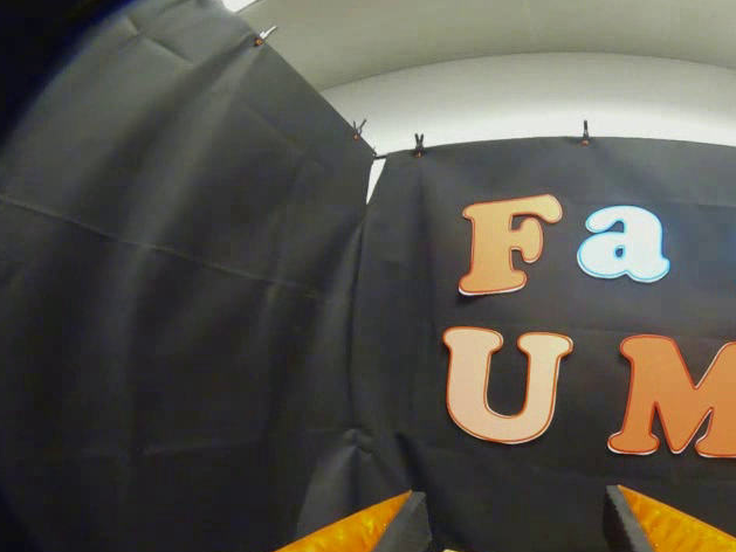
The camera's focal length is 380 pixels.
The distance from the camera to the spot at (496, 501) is 27.0 in.
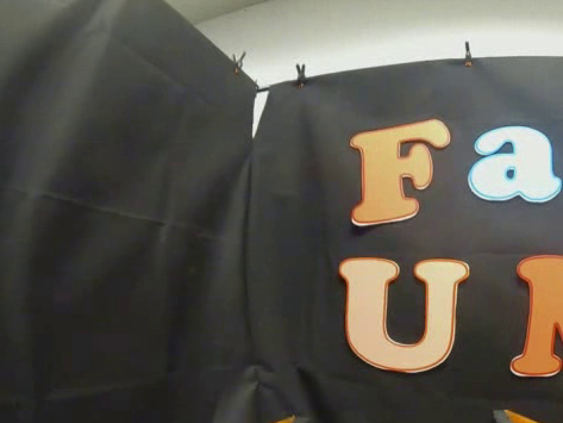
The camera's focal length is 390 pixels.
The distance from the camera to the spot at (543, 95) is 29.6 in.
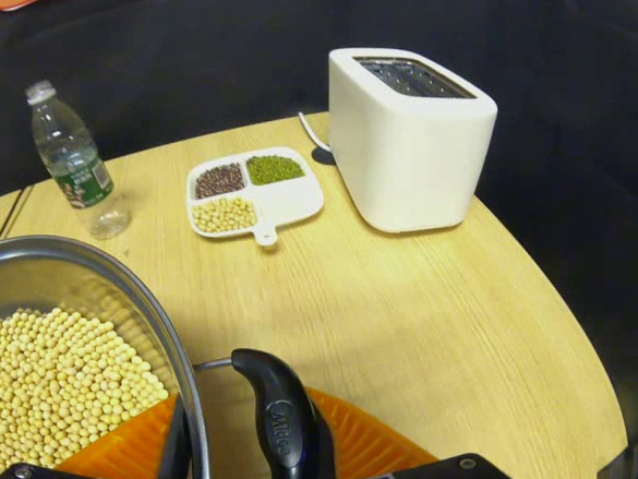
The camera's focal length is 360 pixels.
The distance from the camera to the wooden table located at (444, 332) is 10.8 in.
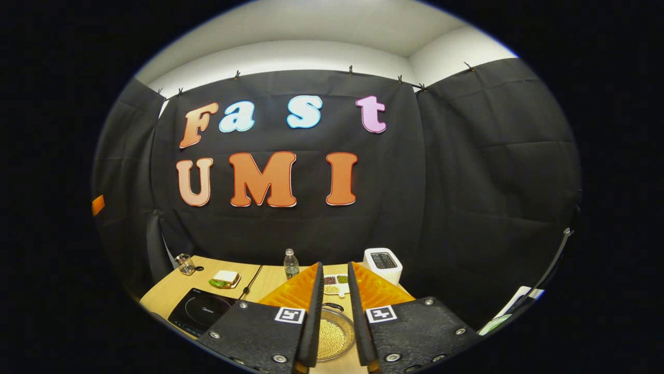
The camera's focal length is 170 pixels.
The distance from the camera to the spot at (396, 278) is 18.9 in.
